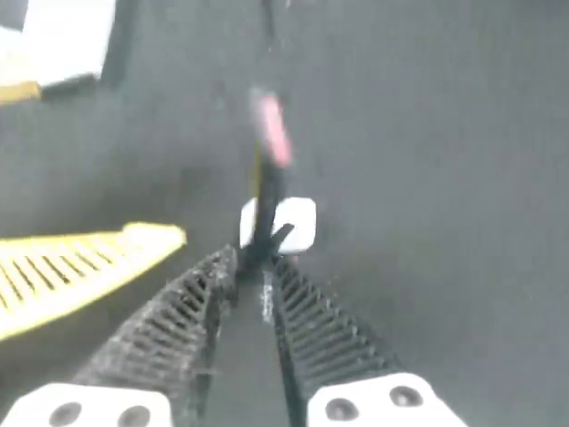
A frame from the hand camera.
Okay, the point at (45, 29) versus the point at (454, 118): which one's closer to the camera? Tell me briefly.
Closer: the point at (45, 29)
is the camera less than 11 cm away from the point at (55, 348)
No.
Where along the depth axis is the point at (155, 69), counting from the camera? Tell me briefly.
The camera is 20.8 cm from the point at (155, 69).
